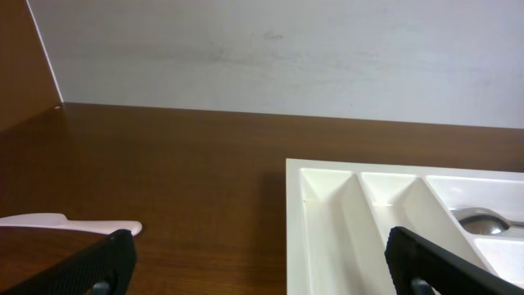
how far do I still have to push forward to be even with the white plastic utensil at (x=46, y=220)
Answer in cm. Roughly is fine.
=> Close to 18 centimeters.
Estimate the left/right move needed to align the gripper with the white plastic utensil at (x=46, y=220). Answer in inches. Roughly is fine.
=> 10 inches left.
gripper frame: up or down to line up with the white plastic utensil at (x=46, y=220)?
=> You'd move down.
